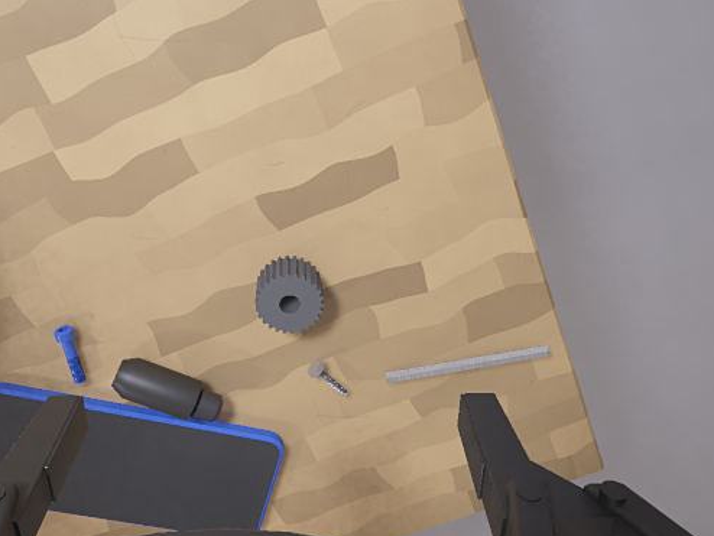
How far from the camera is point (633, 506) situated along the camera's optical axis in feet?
0.390

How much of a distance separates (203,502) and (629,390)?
1.358 metres

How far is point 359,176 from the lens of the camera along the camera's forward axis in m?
0.299

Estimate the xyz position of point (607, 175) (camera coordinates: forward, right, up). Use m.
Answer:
(1.285, 0.480, 0.179)

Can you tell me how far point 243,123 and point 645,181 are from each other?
118.8cm

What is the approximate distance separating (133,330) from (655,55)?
3.797ft

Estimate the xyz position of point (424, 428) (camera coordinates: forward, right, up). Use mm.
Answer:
(366, 36, -88)

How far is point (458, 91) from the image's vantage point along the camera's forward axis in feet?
0.939

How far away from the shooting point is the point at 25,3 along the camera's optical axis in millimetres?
252

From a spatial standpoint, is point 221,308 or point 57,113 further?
point 221,308

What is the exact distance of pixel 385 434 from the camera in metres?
0.366

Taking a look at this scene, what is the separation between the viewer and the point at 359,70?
278mm

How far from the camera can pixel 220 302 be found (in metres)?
0.320

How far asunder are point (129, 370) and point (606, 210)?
1.180 m

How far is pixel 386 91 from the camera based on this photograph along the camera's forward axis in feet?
0.928

